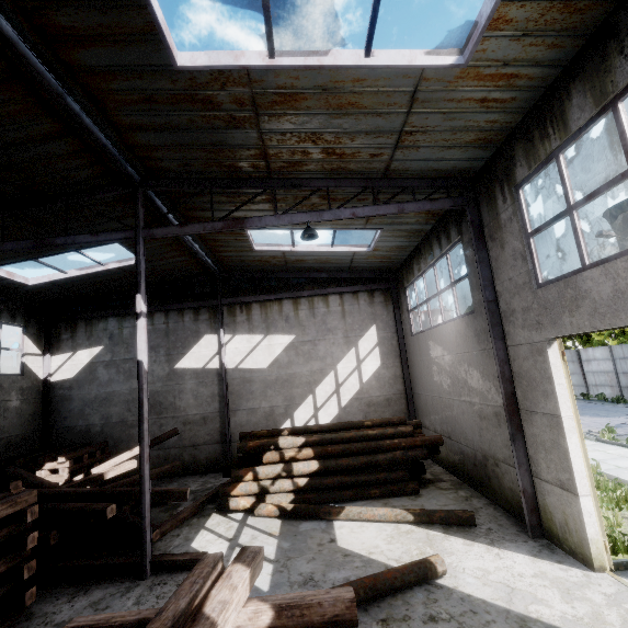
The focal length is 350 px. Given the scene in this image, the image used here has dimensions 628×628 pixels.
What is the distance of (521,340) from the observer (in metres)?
7.28

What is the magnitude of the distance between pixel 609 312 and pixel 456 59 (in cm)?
436

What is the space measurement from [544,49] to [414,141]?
239 centimetres

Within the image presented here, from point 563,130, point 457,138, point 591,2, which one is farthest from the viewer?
point 457,138

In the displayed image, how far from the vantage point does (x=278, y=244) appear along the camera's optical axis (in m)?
13.2

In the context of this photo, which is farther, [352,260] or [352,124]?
[352,260]

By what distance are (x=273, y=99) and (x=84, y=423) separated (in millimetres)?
15365

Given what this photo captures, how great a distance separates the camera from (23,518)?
605cm

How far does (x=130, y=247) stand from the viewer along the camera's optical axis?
38.6 ft

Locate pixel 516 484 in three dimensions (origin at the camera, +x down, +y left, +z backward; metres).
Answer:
(3.81, -4.51, -7.95)

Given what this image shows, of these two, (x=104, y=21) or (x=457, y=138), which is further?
(x=457, y=138)

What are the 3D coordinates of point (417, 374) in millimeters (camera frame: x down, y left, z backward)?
(2436, -4145, -14309)

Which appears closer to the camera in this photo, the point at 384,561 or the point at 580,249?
the point at 580,249

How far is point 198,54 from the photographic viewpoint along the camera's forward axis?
5.34 metres

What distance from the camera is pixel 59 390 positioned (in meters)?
15.1

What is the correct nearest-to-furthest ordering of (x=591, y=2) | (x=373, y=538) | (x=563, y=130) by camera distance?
(x=591, y=2) → (x=563, y=130) → (x=373, y=538)

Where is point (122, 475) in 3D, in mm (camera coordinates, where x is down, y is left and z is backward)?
(6829, 8142, -14568)

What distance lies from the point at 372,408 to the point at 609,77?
12767mm

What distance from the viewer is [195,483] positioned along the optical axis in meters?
13.3

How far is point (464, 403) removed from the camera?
33.5 feet

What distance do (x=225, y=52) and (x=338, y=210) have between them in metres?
3.87

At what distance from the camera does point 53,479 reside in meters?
11.7

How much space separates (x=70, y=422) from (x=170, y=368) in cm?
481
